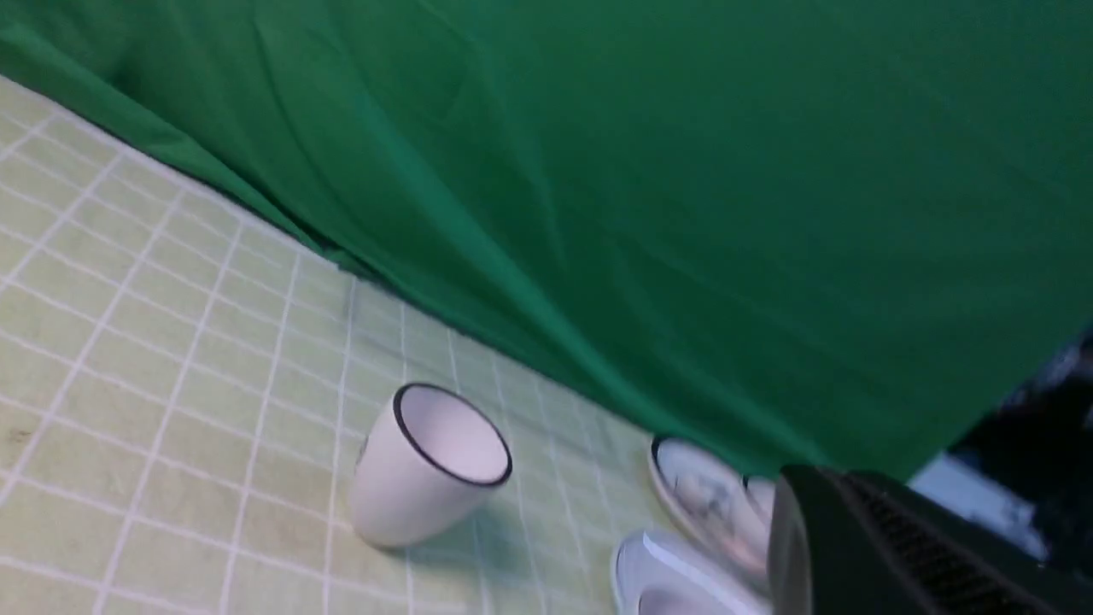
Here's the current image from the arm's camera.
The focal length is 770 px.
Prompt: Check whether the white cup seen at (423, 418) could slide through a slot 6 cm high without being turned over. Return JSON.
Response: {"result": false}

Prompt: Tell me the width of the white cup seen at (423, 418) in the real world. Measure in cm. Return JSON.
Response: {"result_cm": 9.1}

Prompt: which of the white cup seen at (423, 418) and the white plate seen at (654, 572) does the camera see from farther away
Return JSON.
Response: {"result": "white plate"}

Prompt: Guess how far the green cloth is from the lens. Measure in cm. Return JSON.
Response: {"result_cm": 70.0}

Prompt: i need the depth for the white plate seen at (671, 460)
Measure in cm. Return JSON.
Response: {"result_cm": 73.4}

